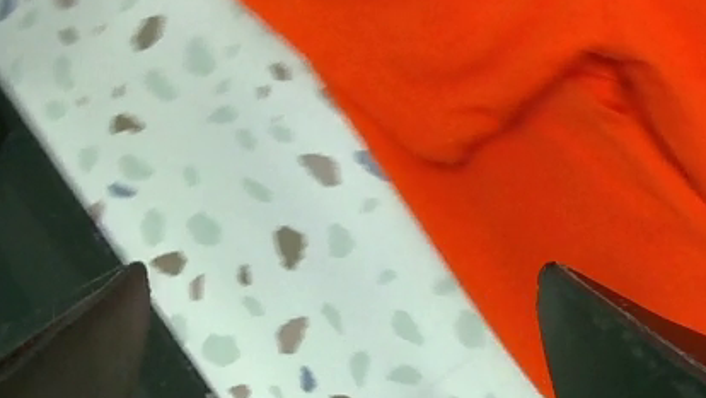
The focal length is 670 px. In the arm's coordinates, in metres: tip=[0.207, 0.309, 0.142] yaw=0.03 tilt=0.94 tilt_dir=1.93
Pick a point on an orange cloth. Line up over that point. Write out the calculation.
Orange cloth: at (585, 2)
Going straight down, the gripper lands at: (475, 242)
Offset right in the picture ~ 0.042 m
Offset up in the picture ~ 0.088 m
Picture right, in the arm's axes = (cos(yaw), sin(yaw)) = (cos(0.03), sin(0.03)) = (1.000, 0.030)
Picture up, in the arm's axes = (-sin(yaw), cos(yaw)) = (-0.030, 1.000)
Move = offset right * picture right + offset up * picture up = 0.042 * (1.000, 0.030) + 0.088 * (-0.030, 1.000) = (0.039, 0.089) m
Goal = tip + move = (0.207, 0.309) + (0.039, 0.089) = (0.246, 0.398) m
Length of the move = sqrt(0.039**2 + 0.089**2) = 0.097 m
Already lined up (within 0.02 m)? 0.097 >= 0.02, so no
